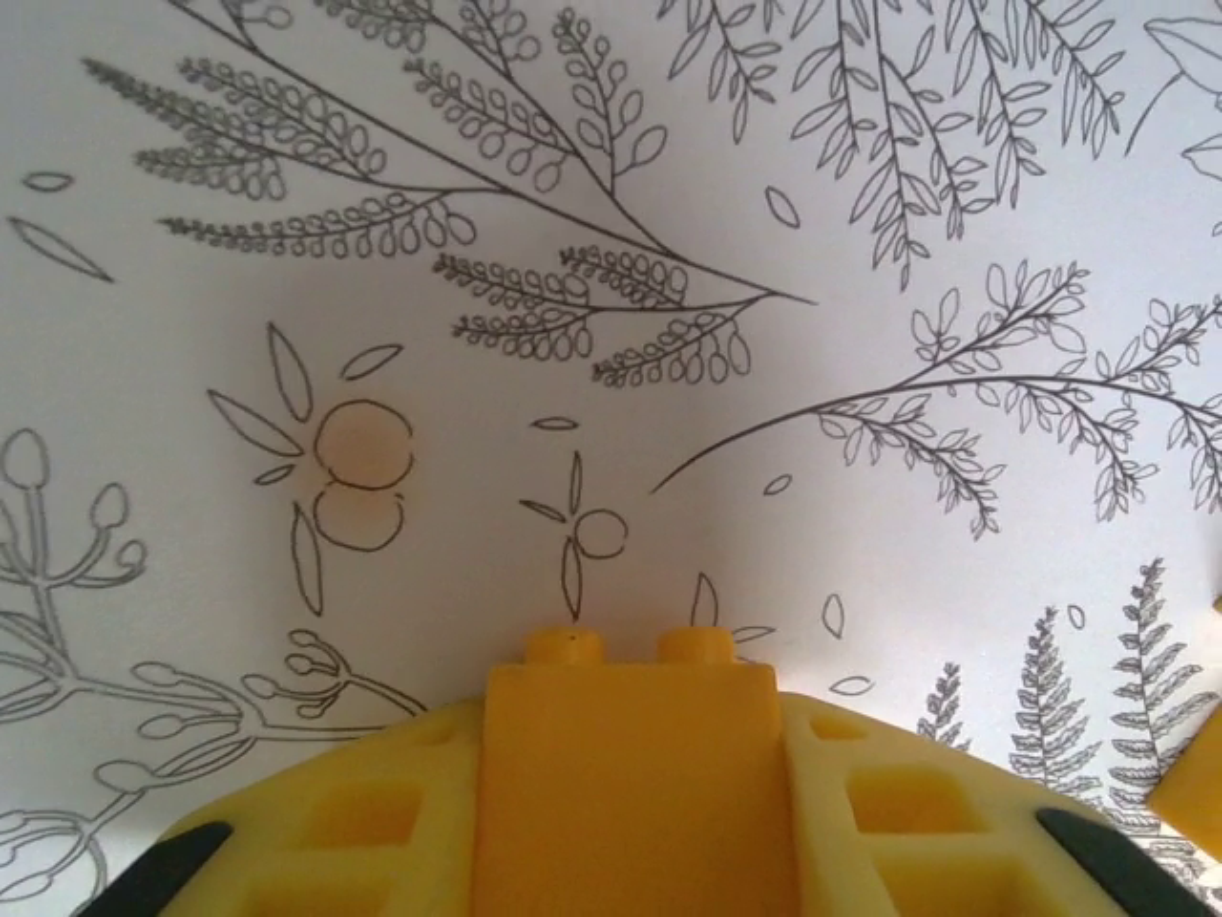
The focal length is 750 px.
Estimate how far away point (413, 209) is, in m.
0.077
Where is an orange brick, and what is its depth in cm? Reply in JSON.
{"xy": [631, 757], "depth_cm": 7.7}
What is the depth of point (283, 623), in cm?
8.5
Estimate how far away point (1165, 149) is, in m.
0.097
